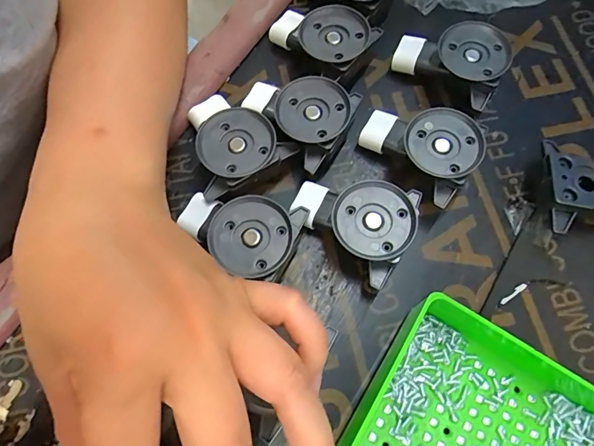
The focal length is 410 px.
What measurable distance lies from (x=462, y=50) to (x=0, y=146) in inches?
10.10

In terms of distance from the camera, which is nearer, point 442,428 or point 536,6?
point 442,428

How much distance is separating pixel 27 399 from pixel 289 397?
6.07 inches

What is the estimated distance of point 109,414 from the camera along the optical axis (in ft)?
0.385

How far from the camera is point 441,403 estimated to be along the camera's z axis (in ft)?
0.635

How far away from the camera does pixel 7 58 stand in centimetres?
17.9

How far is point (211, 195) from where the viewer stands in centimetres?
22.6

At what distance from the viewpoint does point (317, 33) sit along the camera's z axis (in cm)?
24.7

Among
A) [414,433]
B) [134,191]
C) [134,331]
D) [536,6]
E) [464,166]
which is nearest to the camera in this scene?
[134,331]

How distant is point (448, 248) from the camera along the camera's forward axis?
23.2 cm

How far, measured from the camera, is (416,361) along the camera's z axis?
199 millimetres

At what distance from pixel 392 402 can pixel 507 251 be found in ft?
0.357

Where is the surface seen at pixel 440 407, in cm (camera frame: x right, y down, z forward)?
(6.8, 8.8, 19.4)

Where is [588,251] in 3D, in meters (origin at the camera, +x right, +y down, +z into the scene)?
(0.166, 0.016, 0.233)

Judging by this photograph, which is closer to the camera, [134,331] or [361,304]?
[134,331]

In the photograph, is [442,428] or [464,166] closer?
[442,428]

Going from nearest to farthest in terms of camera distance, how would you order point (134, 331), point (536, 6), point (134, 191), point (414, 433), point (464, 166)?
point (134, 331) → point (134, 191) → point (414, 433) → point (464, 166) → point (536, 6)

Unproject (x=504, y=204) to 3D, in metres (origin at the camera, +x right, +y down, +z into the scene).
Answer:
(0.124, -0.011, 0.243)

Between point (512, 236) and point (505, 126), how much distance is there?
73mm

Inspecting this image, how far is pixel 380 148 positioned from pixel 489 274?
9.4 cm

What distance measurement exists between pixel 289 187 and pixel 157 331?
13.6 cm

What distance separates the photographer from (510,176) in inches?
9.74

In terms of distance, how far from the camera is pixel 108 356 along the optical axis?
0.383 ft
